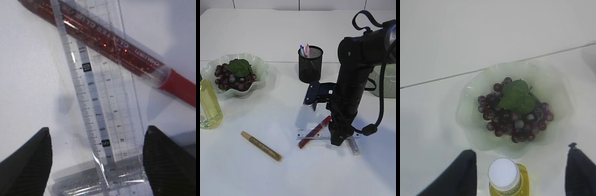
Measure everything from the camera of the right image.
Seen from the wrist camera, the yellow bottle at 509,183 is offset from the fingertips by 1.2cm to the left.
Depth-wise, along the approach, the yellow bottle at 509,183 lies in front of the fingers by 18.8cm.
